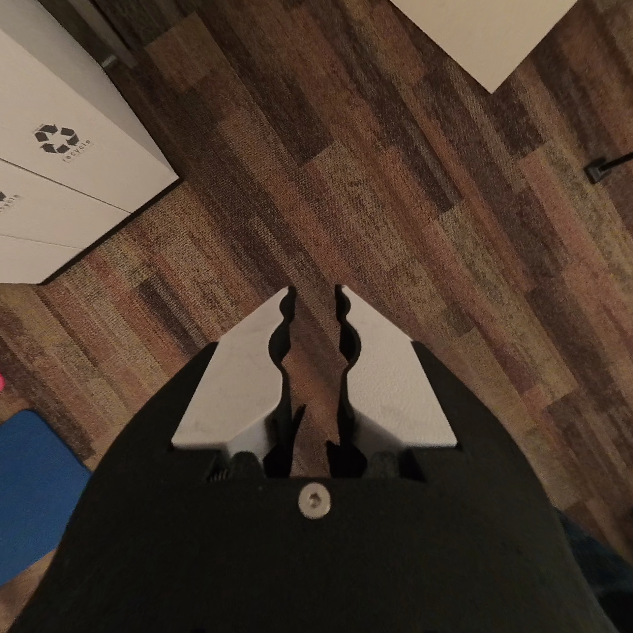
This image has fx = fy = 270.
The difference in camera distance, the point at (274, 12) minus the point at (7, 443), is -16.4 cm.
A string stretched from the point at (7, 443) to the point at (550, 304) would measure 254.3 cm.
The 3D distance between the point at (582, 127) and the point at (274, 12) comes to 134.4 cm.
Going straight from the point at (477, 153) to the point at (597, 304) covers 85.5 cm.
